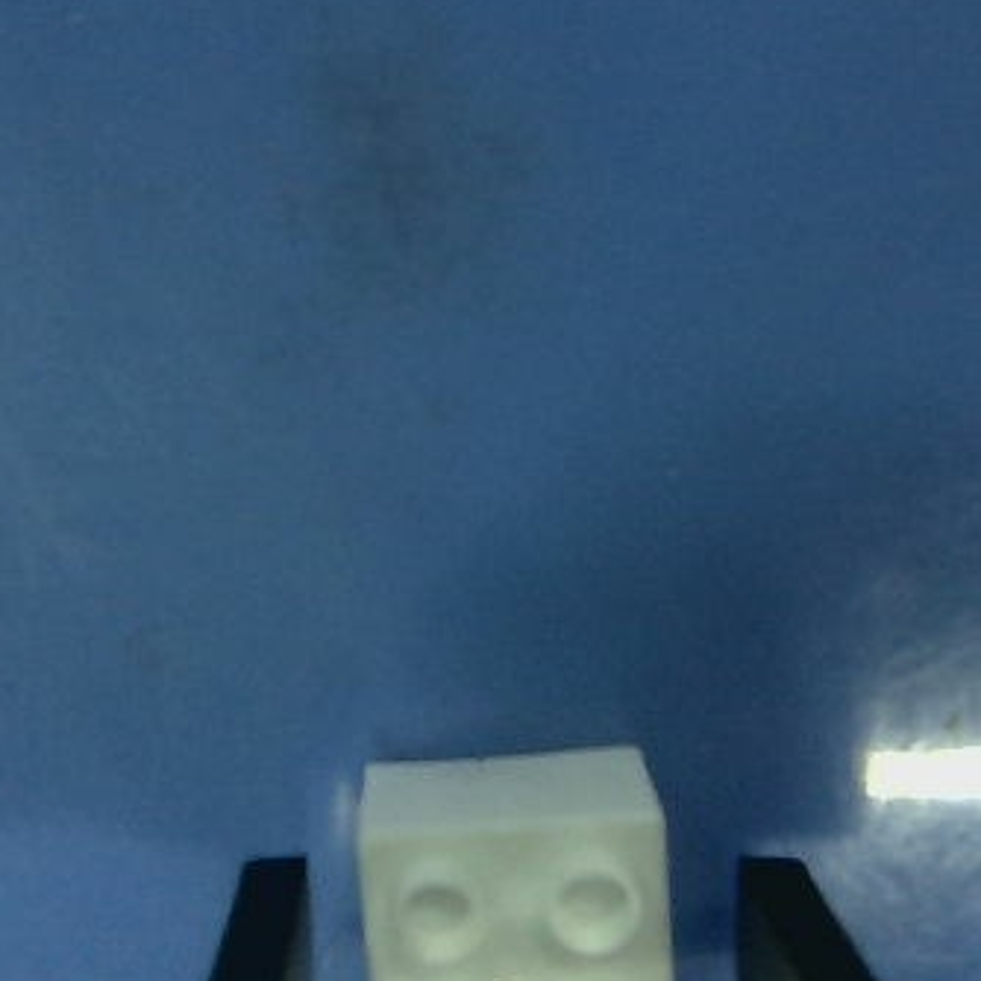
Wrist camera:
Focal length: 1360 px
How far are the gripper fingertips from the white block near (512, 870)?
The straight-line distance between the gripper tips and the white block near (512, 870) is 2.4 centimetres.
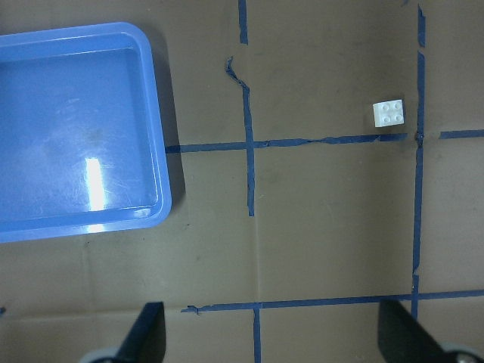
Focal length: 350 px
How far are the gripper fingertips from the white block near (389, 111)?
The straight-line distance between the gripper tips and the white block near (389, 111) is 38.1 centimetres.
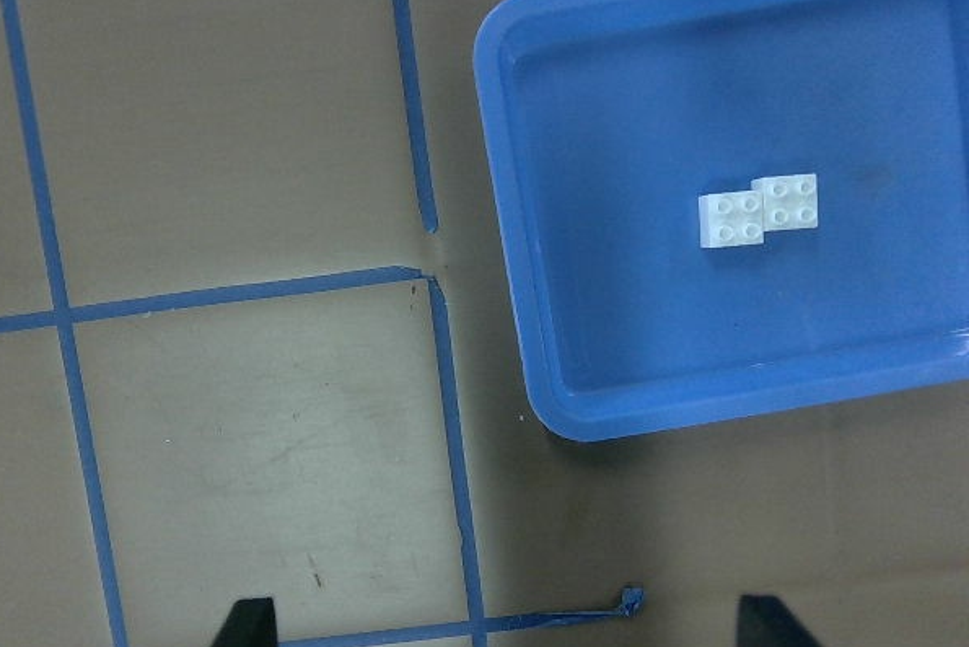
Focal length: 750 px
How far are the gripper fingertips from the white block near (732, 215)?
The straight-line distance between the gripper tips and the white block near (732, 215) is 35.3 centimetres.
